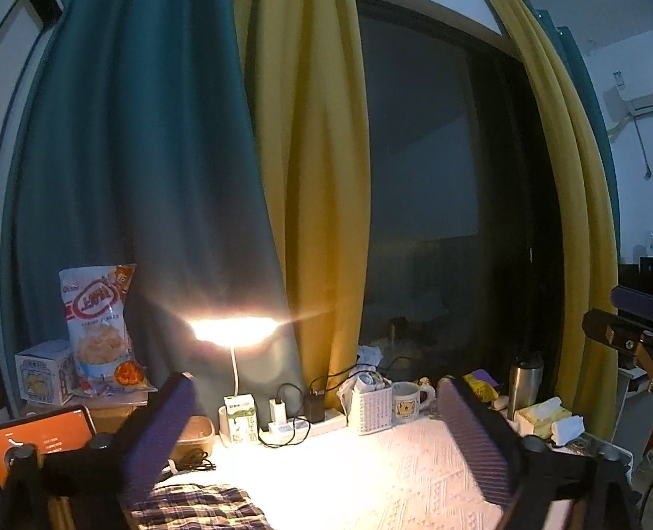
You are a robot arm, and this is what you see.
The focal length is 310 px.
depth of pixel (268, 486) 46.7 cm
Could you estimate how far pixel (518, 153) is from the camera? 104.3 cm
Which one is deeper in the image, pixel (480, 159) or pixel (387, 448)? Pixel (480, 159)
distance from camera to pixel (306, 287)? 70.6 cm
